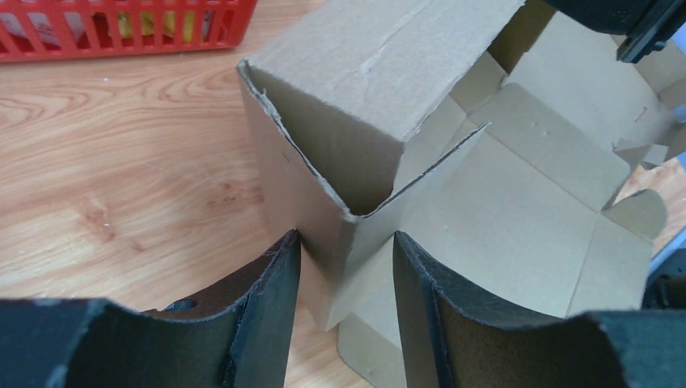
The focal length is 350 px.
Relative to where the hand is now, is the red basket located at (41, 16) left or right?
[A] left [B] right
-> A
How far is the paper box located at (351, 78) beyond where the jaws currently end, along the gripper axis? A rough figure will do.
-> 13 mm.
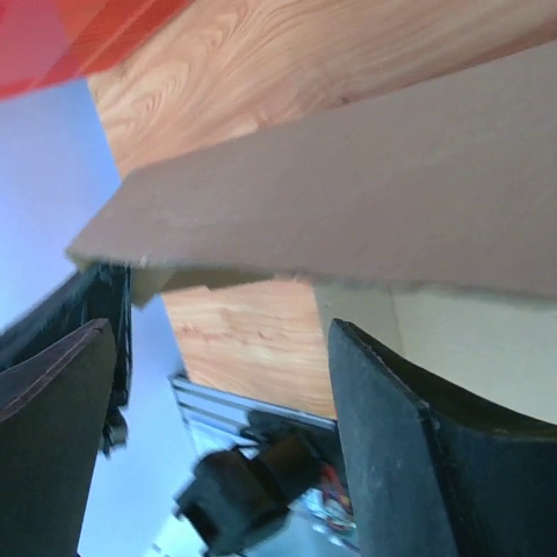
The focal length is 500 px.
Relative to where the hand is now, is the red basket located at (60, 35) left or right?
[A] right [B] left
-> B
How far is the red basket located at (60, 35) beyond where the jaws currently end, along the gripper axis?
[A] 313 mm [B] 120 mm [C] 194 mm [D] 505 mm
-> A
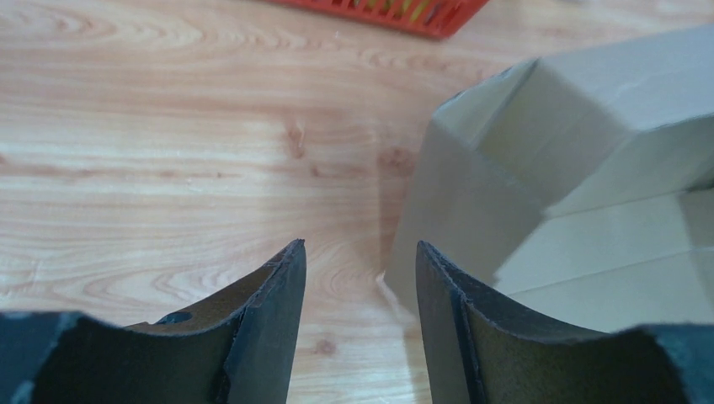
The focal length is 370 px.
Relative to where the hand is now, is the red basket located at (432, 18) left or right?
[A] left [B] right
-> B
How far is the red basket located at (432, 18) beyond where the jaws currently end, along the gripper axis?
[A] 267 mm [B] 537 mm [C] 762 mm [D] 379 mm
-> A
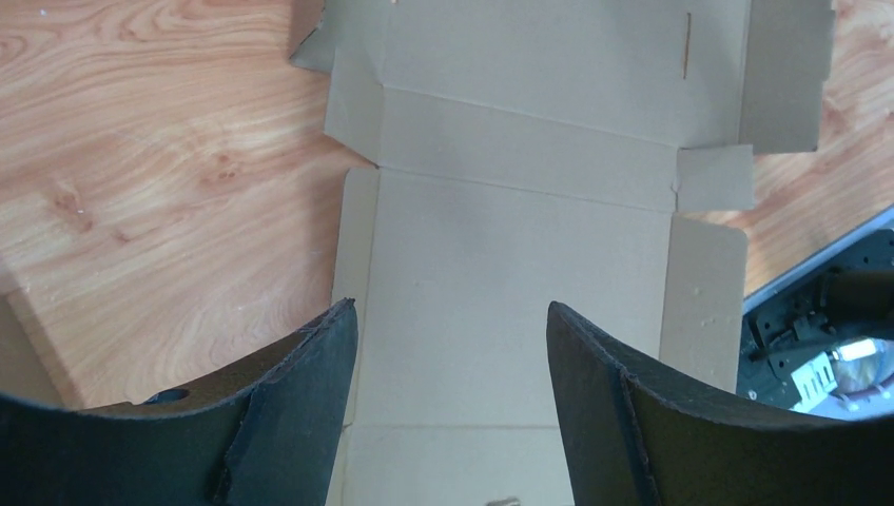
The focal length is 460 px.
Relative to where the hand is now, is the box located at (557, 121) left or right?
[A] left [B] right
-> B
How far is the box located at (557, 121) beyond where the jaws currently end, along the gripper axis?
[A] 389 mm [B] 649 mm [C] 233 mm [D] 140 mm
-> C
